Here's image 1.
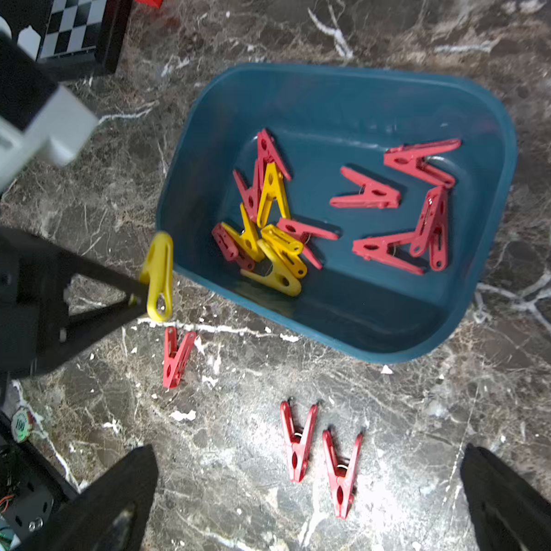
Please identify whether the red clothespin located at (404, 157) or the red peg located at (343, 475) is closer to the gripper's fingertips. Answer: The red peg.
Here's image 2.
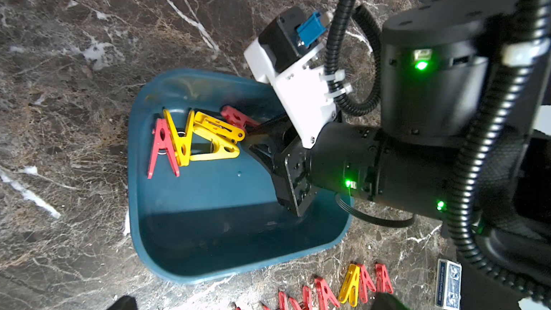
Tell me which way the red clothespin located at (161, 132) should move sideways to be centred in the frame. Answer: Right.
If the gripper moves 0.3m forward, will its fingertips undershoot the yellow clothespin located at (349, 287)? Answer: No.
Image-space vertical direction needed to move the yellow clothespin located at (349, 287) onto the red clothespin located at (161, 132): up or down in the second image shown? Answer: Up.
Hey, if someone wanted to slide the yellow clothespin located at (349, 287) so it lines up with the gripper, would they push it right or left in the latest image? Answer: Left.
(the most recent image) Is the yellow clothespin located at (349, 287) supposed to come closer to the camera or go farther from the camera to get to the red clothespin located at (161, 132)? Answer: Closer.
